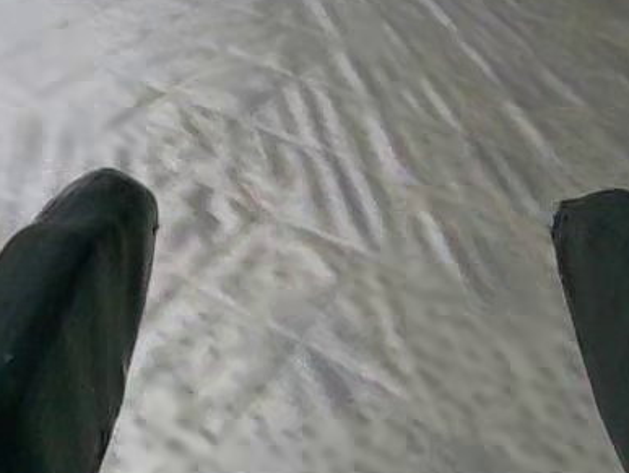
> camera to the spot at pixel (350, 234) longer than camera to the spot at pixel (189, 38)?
No
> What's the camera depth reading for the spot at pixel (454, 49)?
74.6 cm.
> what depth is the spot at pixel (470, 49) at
It's roughly 74.8 cm from the lens.
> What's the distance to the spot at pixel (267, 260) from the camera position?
I'd say 51.5 cm.
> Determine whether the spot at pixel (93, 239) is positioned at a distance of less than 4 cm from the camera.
No
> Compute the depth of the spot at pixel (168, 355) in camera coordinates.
I'd estimate 45.4 cm.
